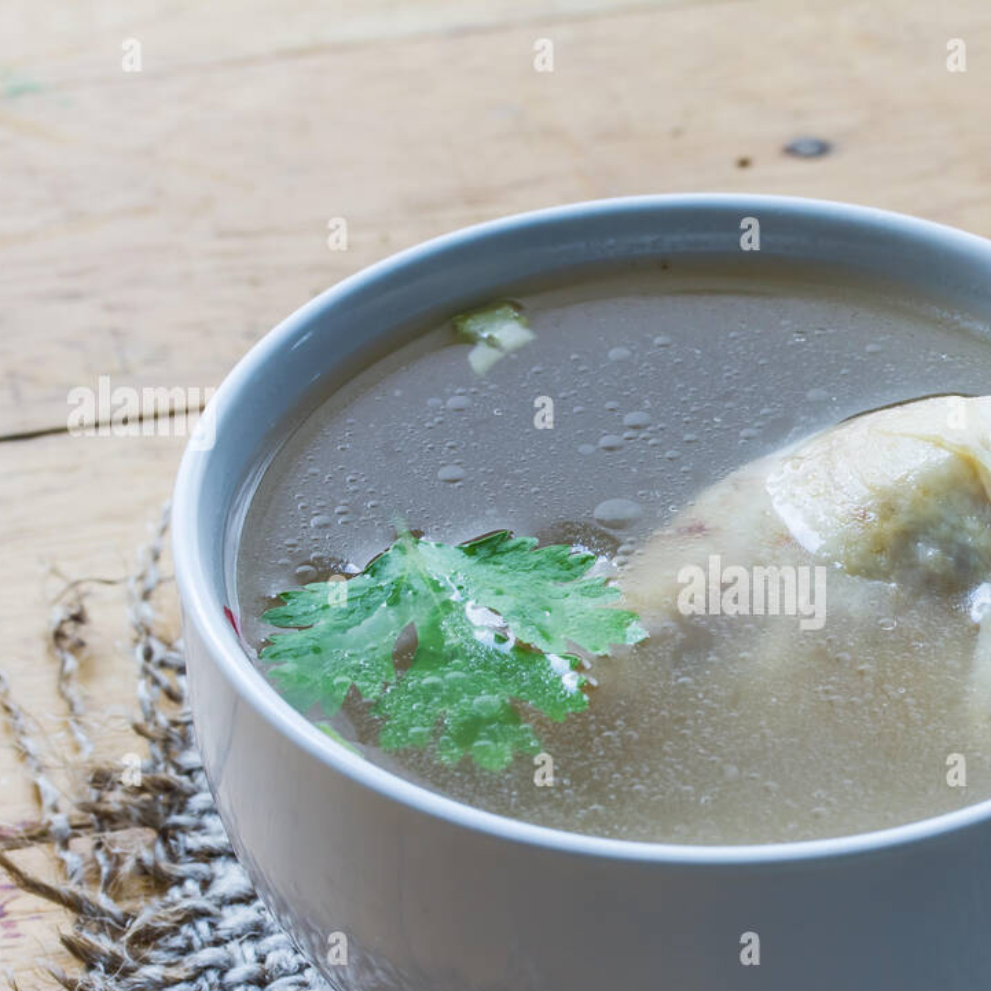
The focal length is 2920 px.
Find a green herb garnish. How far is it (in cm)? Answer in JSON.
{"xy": [459, 649], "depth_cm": 39.0}
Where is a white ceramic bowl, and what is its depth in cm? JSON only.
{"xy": [675, 920], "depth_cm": 35.0}
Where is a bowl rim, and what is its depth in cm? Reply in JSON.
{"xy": [672, 854], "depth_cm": 34.5}
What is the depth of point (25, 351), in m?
0.556
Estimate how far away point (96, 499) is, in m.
0.519
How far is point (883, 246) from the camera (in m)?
0.451
